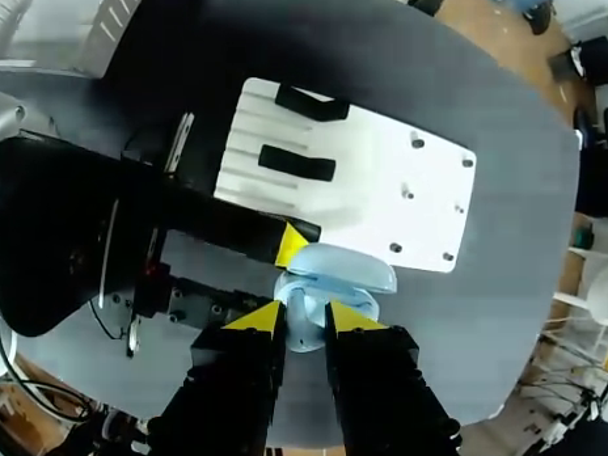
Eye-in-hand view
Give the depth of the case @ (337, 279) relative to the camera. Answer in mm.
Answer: ~107 mm.
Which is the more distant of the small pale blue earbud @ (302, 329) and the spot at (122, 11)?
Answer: The spot at (122, 11).
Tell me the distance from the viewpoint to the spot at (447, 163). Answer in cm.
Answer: ~29.8 cm.
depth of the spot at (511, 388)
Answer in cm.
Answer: ~42.7 cm.
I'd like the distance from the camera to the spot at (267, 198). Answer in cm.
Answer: ~27.0 cm.
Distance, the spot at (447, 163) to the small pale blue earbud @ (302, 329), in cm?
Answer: ~28.4 cm.
